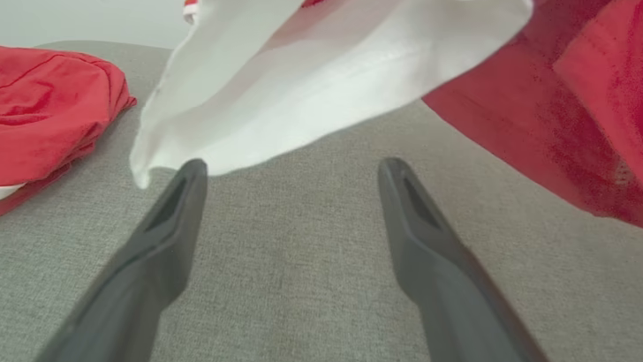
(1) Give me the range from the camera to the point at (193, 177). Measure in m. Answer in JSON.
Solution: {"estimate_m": 0.097}
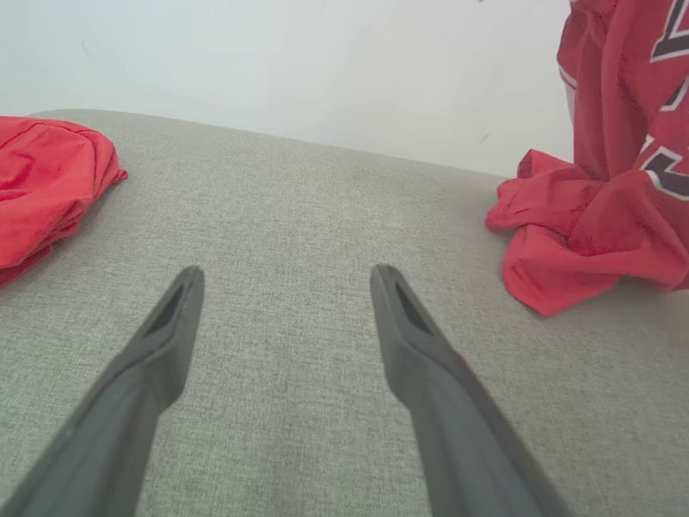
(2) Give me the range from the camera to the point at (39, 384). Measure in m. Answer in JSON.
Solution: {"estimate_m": 0.165}
